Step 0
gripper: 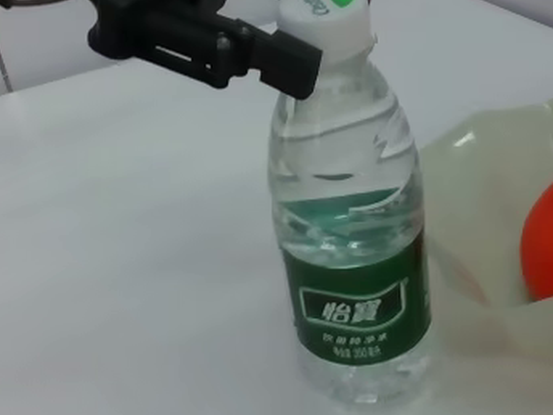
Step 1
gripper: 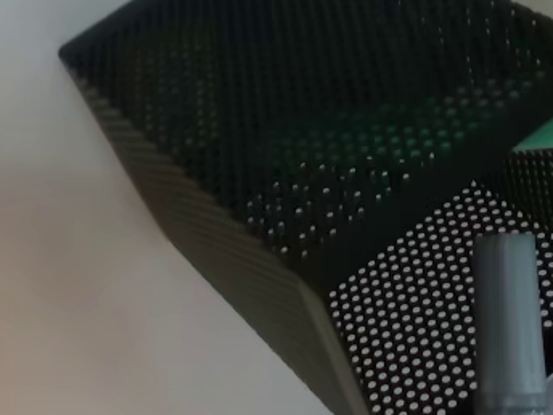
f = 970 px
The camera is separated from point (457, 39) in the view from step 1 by 188mm.
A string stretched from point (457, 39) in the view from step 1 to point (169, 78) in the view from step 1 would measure 62mm.
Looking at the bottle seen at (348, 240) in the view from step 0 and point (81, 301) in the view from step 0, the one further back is point (81, 301) in the view from step 0.
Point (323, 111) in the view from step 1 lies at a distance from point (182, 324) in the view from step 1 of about 131mm.
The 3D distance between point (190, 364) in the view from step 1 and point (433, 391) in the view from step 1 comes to 112mm.
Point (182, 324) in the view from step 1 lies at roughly 298mm from the camera.
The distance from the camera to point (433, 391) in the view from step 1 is 216mm.
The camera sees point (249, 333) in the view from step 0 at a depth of 483mm.
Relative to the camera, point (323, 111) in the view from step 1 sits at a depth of 186mm.
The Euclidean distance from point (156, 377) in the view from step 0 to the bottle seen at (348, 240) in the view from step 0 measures 141mm.
